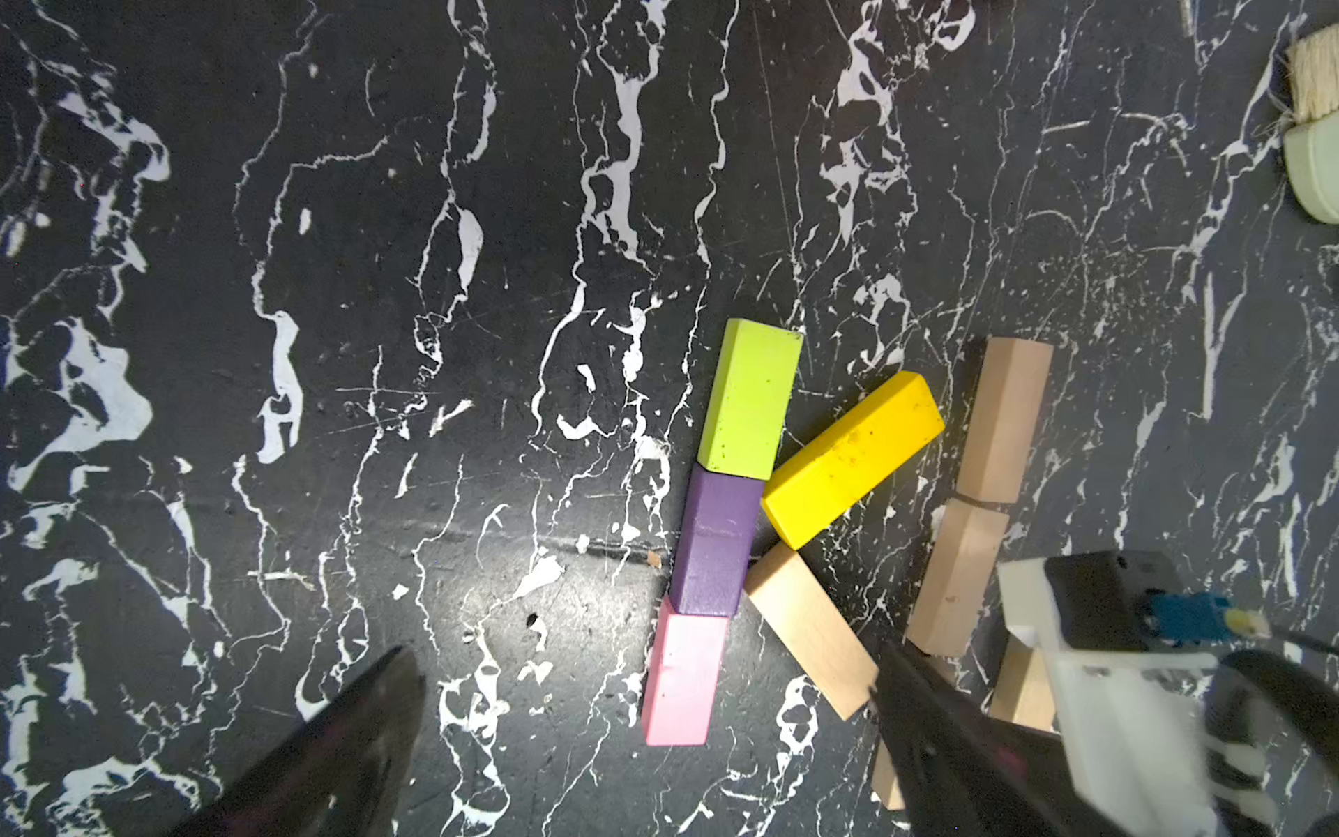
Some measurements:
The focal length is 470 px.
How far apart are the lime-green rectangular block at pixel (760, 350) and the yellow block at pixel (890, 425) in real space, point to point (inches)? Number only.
2.9

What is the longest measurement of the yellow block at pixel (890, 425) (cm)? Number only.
9.2

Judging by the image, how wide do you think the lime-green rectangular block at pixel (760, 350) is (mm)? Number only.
32

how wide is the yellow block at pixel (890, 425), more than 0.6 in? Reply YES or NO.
YES

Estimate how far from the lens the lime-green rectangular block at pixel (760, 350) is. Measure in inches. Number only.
7.6

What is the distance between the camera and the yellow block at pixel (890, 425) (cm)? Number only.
21.2

